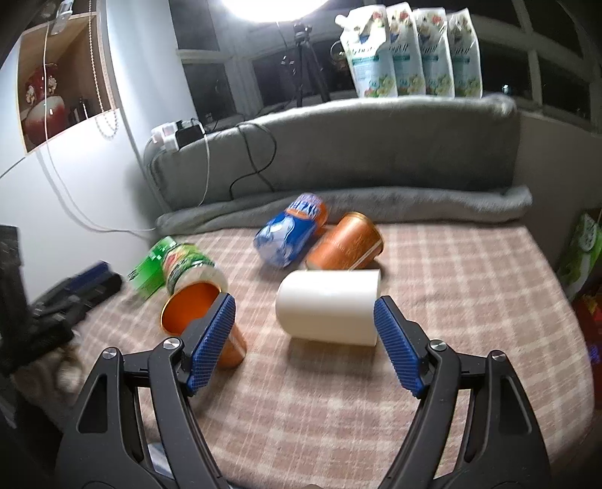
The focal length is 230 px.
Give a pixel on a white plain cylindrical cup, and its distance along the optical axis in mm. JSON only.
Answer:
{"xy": [327, 306], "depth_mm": 195}

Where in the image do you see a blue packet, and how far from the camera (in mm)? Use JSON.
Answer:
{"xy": [289, 235], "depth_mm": 325}

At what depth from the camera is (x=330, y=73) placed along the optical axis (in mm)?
933

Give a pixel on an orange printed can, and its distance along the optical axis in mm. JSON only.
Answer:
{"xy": [346, 244], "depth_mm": 268}

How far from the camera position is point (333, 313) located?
0.192 metres

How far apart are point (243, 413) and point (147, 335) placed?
20.9 centimetres

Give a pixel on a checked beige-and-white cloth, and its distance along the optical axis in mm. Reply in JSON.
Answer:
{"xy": [490, 316], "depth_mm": 186}

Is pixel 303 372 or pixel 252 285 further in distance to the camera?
pixel 252 285

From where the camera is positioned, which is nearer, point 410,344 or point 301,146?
point 410,344

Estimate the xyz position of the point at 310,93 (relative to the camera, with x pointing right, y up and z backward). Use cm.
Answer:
(4.0, 74.3, -101.9)

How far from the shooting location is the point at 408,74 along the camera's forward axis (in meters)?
0.350

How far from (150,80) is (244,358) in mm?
789

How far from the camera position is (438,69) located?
0.318 meters

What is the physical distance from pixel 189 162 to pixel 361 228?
0.417 m

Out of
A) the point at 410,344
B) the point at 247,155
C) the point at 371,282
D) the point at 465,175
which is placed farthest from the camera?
the point at 247,155

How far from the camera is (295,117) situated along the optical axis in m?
0.363

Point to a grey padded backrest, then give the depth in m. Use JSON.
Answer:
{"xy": [357, 150], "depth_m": 0.367}

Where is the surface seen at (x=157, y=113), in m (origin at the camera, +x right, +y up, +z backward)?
(-0.450, 0.389, -0.540)

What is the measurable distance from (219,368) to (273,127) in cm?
38.3

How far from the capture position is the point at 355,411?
15.9cm

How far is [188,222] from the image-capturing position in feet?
1.640

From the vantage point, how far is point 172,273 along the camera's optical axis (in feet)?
0.854
